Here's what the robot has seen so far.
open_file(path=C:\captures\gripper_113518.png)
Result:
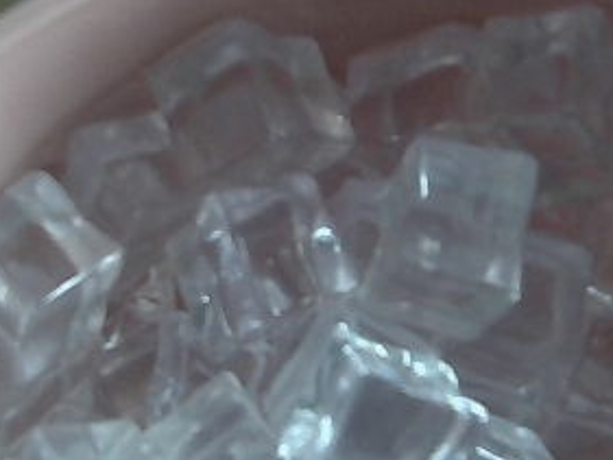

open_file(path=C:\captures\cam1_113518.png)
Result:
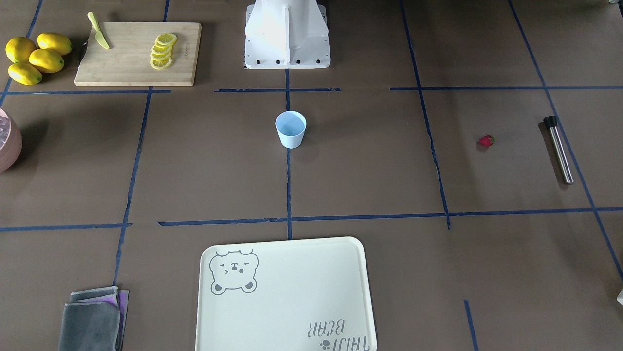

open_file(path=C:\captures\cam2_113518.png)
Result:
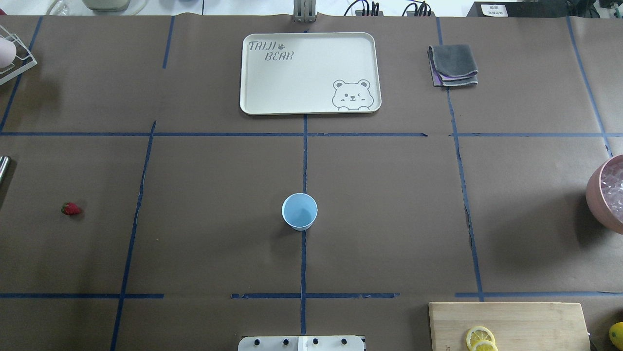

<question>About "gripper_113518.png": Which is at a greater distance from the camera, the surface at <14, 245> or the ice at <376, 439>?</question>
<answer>The surface at <14, 245></answer>
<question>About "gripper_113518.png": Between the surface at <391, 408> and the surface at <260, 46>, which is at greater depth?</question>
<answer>The surface at <260, 46></answer>
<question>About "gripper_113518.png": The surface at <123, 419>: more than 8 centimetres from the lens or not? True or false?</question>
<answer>True</answer>
